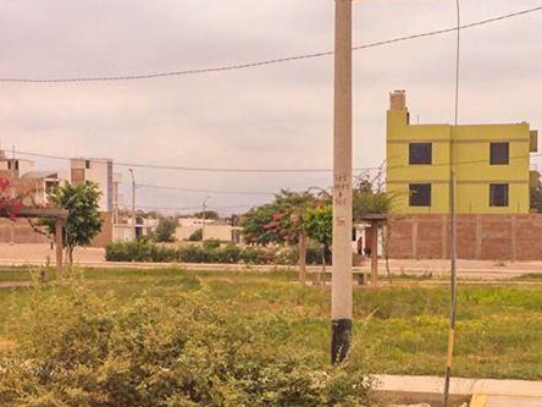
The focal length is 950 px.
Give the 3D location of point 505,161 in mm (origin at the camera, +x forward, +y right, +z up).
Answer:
(69701, 17321, 3056)

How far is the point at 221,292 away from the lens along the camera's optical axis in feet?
86.0

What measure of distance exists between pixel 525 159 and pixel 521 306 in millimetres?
48735

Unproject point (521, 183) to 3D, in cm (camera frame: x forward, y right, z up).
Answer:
(7057, 1877, 147)

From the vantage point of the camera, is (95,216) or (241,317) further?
(95,216)

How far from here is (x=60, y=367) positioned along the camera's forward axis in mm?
9801

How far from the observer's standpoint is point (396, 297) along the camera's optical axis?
2516 cm

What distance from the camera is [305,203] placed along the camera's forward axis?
31.8 metres

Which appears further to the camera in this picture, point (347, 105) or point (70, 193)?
point (70, 193)

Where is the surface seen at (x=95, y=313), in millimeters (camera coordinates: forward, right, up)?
(10019, -1830, -1155)

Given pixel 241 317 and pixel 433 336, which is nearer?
pixel 241 317

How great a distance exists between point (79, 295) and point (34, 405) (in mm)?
1447

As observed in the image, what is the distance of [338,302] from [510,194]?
207 ft

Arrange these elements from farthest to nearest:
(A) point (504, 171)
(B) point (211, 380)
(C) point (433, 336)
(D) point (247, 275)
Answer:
(A) point (504, 171) > (D) point (247, 275) > (C) point (433, 336) > (B) point (211, 380)

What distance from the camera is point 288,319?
1135 cm

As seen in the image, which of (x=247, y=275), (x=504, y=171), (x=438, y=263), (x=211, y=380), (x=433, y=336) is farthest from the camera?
(x=504, y=171)

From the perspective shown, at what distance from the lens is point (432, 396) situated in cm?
1036

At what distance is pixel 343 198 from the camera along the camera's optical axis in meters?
10.6

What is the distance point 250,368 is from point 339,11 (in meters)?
4.08

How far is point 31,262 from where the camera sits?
57.2 m

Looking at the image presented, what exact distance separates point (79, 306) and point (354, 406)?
316cm

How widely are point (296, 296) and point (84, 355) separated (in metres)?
15.5

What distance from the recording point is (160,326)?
32.3ft
